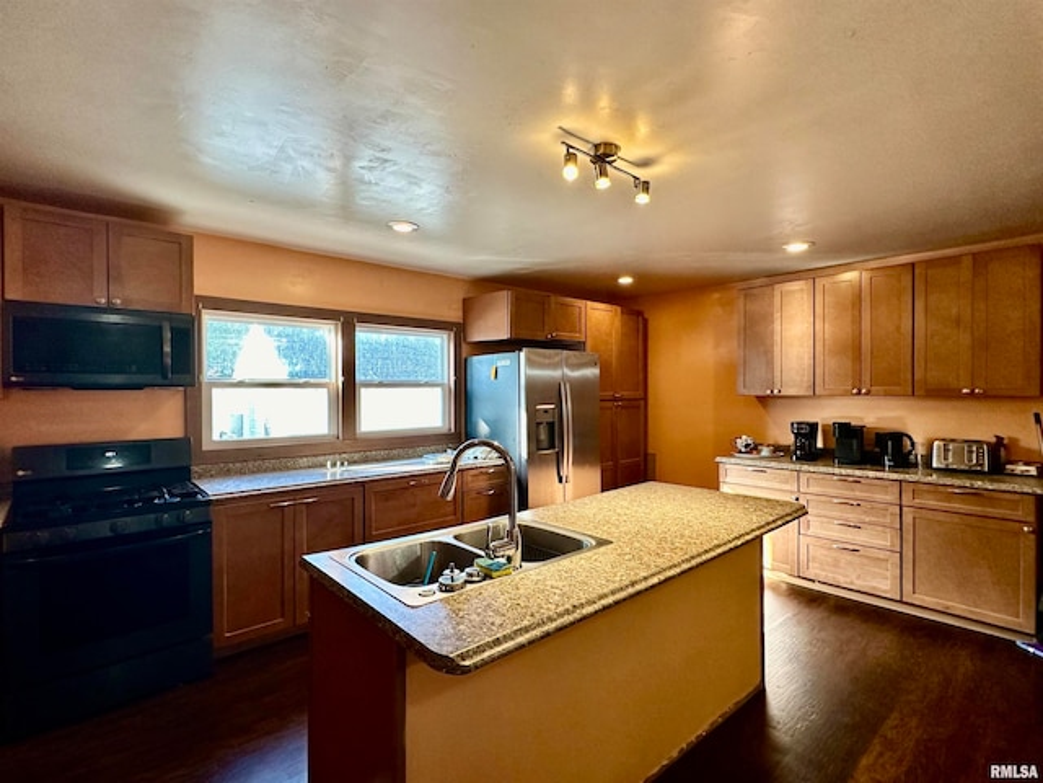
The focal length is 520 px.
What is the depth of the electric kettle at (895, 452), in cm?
365.8
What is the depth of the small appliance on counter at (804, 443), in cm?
399.9
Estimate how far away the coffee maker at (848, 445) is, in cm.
372.5
